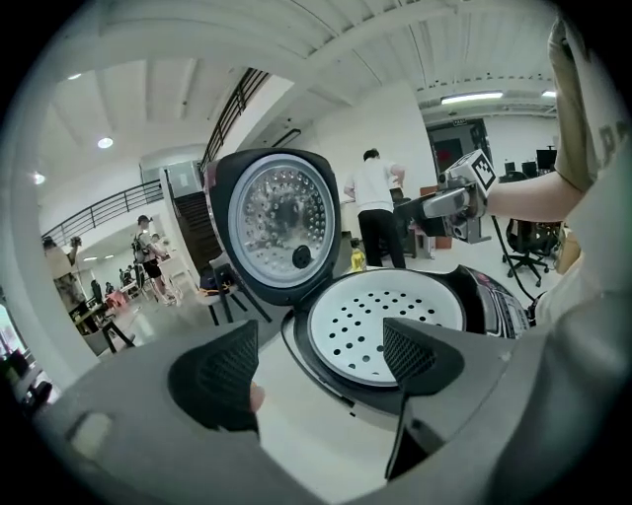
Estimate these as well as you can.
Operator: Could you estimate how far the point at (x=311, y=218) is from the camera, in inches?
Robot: 11.5 inches.
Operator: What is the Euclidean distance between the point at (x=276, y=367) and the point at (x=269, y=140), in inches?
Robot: 151.1 inches.
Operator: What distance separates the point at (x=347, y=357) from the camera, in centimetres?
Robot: 18.5 centimetres.
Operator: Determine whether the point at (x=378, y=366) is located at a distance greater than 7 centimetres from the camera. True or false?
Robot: True.
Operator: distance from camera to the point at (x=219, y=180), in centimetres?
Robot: 16.1 centimetres.
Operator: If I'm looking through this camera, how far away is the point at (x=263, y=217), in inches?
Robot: 8.8 inches.
